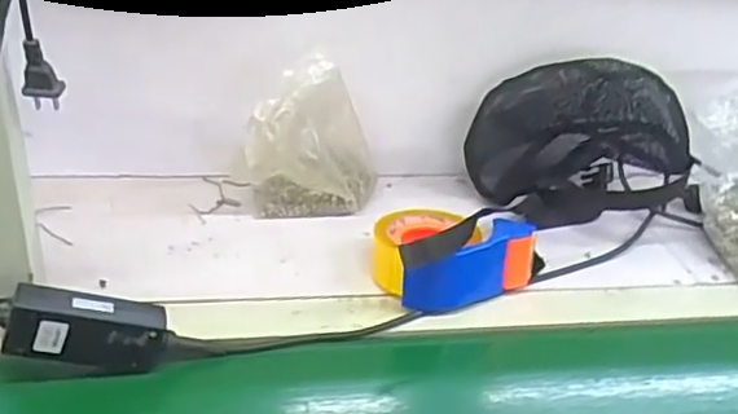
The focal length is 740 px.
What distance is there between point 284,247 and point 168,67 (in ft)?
0.767

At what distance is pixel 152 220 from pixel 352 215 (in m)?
0.218

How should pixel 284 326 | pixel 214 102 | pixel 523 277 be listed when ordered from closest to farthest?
1. pixel 284 326
2. pixel 523 277
3. pixel 214 102

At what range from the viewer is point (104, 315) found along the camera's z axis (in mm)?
574

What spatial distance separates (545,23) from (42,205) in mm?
1036

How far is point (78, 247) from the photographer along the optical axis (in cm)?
73.1

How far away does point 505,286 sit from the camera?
0.724 metres

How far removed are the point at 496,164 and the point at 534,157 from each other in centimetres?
5.8

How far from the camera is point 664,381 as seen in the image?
667 mm

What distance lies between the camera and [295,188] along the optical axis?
82.5cm

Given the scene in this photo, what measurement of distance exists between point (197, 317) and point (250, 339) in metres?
0.050

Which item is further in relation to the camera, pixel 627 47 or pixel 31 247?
pixel 627 47

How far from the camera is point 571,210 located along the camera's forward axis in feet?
2.932

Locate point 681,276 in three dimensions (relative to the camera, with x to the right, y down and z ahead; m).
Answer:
(0.340, 0.075, 0.804)

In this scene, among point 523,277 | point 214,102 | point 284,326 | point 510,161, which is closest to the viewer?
point 284,326

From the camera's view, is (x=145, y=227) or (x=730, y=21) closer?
(x=145, y=227)

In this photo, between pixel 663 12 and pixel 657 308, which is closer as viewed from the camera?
pixel 657 308

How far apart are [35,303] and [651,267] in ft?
2.013

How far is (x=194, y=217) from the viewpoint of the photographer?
0.805m

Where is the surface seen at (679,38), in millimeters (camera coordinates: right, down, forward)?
(590, -322, 1406)

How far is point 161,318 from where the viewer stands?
0.599 metres

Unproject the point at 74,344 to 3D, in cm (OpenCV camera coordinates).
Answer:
(-22.8, 10.7, 57.3)

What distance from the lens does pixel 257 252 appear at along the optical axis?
76.0 centimetres
